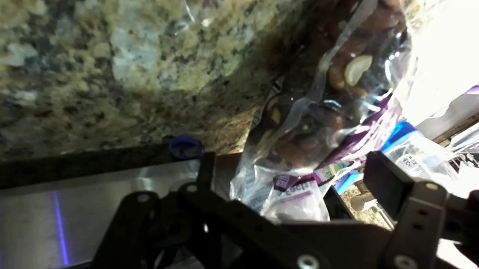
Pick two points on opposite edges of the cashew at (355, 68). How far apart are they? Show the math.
Real size ≈ 1.6 cm
Opposite edges: (346, 81), (367, 55)
Size in pixels = sqrt((367 - 346)^2 + (81 - 55)^2) = 33 px
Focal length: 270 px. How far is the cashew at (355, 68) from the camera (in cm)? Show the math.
Distance from the camera = focal length * real size / size in pixels = 270 * 1.6 / 33 = 13.1 cm
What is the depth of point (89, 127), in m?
0.159
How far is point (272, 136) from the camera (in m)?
0.157
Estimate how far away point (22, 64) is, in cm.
11.2
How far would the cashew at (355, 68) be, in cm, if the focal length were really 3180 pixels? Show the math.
Distance from the camera = focal length * real size / size in pixels = 3180 * 1.6 / 33 = 154.2 cm
